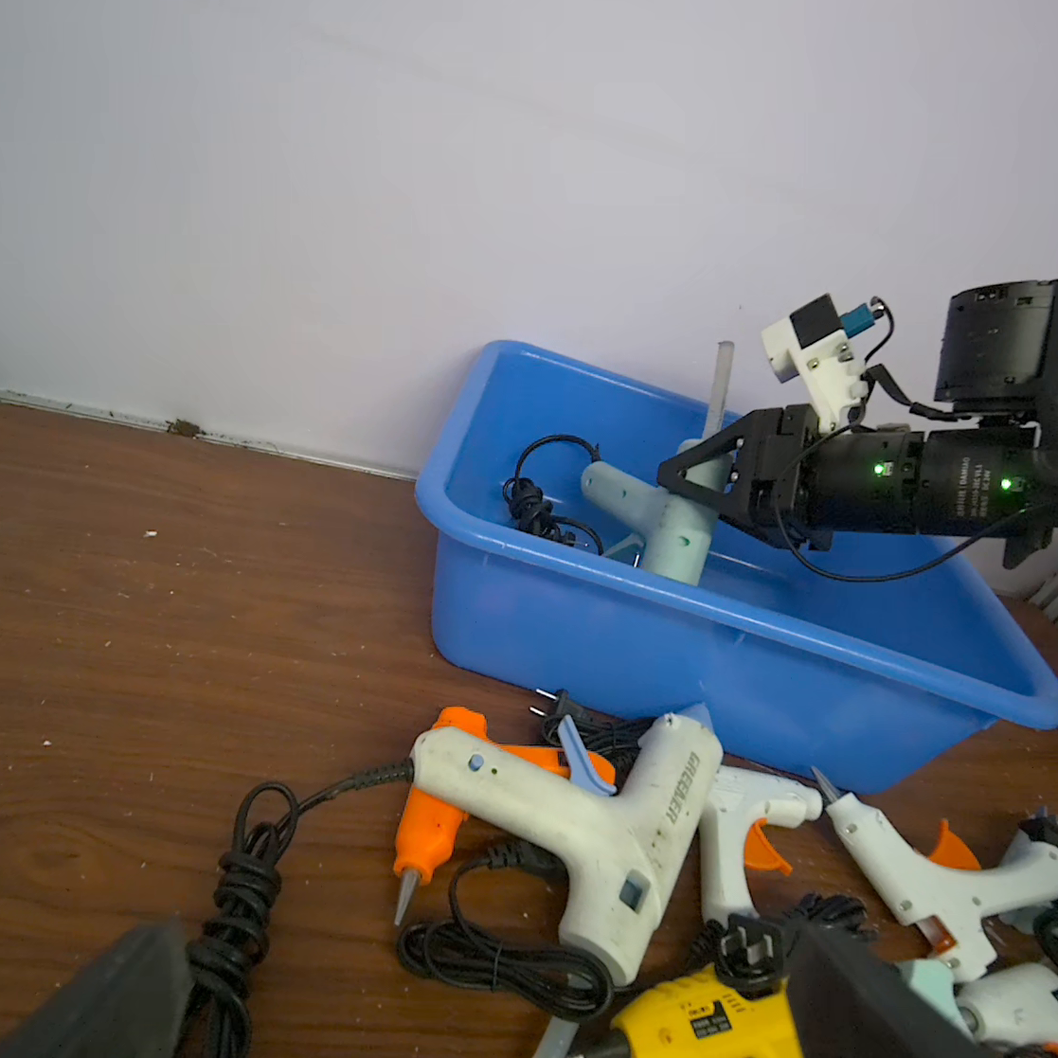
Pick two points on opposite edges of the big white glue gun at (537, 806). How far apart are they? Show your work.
Actual size ≈ 14.2 cm
Opposite edges: (411, 758), (682, 862)
Size in pixels = √((682 − 411)² + (862 − 758)²) = 290 px
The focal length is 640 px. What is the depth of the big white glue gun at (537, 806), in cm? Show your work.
Depth = focal length × actual size ÷ size in pixels = 640 × 14.2 ÷ 290 = 31.3 cm
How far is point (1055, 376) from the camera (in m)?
0.308
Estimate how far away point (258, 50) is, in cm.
44.5
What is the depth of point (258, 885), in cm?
27.3
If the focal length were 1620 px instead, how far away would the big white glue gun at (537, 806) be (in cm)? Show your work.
Depth = focal length × actual size ÷ size in pixels = 1620 × 14.2 ÷ 290 = 79.3 cm
